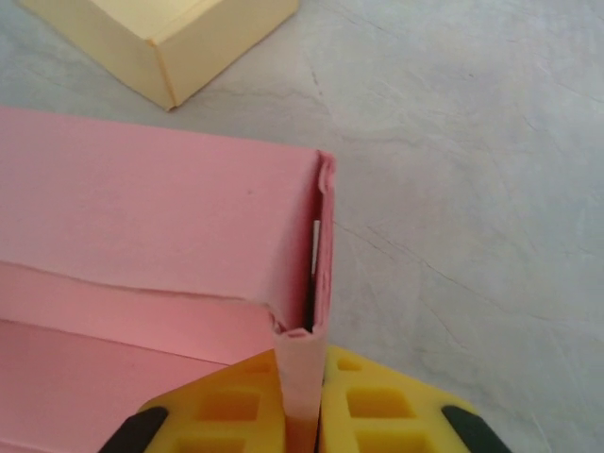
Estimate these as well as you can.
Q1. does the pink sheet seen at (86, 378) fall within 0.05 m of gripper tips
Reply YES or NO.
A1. NO.

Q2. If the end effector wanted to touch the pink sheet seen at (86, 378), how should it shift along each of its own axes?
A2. 0.083 m left; 0.042 m down; 0.033 m forward.

